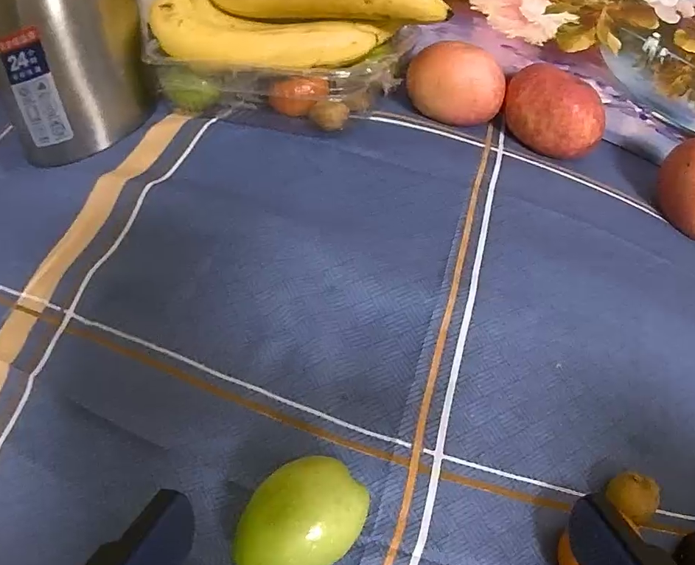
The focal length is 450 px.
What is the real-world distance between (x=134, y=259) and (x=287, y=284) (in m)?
0.091

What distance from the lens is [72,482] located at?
16.1 centimetres

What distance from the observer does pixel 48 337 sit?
0.204 m

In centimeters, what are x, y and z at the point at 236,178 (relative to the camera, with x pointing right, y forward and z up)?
(-7.0, 27.6, 6.7)

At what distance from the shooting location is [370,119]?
1.052 ft

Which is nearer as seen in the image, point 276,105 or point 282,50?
point 282,50

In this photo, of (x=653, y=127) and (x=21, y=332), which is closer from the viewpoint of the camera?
(x=21, y=332)

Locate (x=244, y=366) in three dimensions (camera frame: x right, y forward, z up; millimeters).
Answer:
(-47, 200, -37)

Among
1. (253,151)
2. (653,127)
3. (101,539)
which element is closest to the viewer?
(101,539)

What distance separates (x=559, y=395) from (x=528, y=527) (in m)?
0.067

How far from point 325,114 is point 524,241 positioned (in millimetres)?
154

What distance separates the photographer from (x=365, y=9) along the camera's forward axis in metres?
0.274

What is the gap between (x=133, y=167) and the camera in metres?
0.285

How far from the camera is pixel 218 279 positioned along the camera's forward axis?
0.229m

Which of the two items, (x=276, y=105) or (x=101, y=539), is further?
(x=276, y=105)

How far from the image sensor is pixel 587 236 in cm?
26.3

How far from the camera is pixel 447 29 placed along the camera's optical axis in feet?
1.102

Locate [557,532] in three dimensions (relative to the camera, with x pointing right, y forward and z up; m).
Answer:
(0.091, 0.158, -0.105)

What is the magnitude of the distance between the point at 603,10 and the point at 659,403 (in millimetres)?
303

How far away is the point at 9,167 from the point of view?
0.973 ft

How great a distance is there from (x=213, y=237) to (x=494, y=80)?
223 mm

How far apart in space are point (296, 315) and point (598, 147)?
0.302m

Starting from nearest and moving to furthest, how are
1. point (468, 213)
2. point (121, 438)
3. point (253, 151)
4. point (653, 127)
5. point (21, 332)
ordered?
point (121, 438), point (21, 332), point (468, 213), point (253, 151), point (653, 127)
